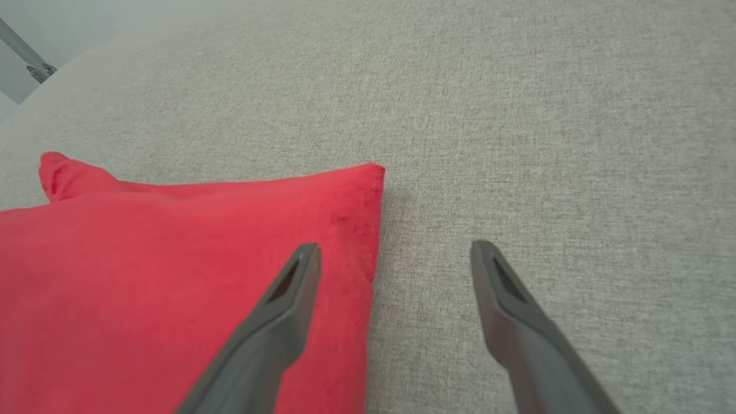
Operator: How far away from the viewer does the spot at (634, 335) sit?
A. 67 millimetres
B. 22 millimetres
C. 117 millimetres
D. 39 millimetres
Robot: C
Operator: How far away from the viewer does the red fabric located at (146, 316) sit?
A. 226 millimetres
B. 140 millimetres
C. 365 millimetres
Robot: B
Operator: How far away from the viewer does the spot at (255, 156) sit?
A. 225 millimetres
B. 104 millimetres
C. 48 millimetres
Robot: A
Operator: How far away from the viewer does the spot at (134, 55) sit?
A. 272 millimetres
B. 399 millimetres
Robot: B
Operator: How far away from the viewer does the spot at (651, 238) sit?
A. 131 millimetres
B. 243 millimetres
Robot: A
